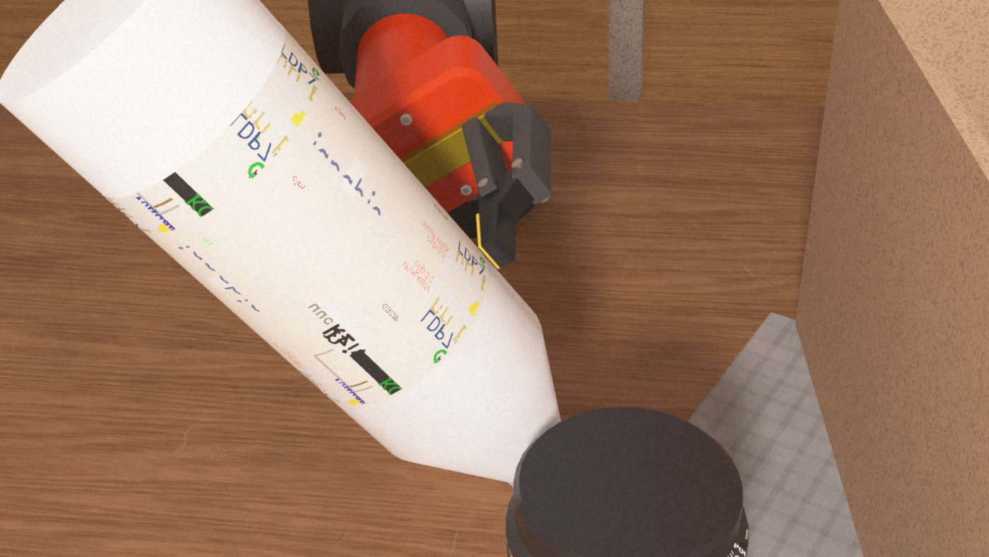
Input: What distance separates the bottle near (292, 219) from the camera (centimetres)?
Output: about 34.6 centimeters
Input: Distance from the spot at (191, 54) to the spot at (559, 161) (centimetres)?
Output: about 52.1 centimeters
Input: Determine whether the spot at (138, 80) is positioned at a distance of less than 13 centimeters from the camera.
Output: no
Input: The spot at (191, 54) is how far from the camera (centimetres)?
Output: about 31.8 centimeters
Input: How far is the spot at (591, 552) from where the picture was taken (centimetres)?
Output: about 35.9 centimeters
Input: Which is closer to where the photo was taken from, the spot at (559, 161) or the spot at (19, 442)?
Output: the spot at (19, 442)
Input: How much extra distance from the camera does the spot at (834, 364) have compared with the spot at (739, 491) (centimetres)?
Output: about 19.2 centimeters
